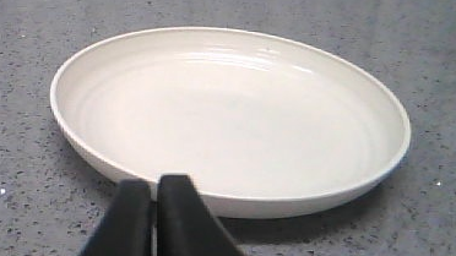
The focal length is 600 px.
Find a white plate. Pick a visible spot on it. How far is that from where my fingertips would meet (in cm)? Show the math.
Where the fingertips would meet: pixel (153, 214), depth ~ 12.0 cm
White plate: pixel (280, 130), depth ~ 35.0 cm
Ahead = object depth - fingertip depth = 35.0 - 12.0 = 23.0 cm
Right of the fingertips ~ 7.3 cm
Down from the fingertips ~ 0.9 cm
Straight-line distance = sqrt(ahead**2 + right**2 + down**2) = sqrt(23.0**2 + 7.3**2 + 0.9**2) = 24.1 cm
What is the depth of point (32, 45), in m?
0.461
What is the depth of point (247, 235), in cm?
27.5
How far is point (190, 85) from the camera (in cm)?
39.2
